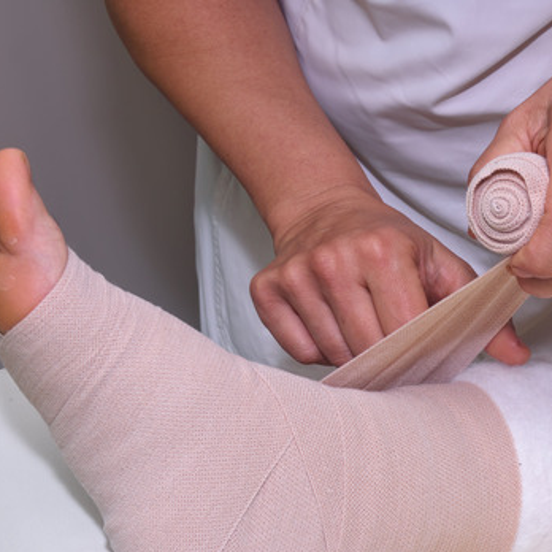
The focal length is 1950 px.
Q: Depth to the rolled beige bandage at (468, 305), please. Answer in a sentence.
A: In this image, the depth of the rolled beige bandage at (468, 305) is roughly 38.2 inches.
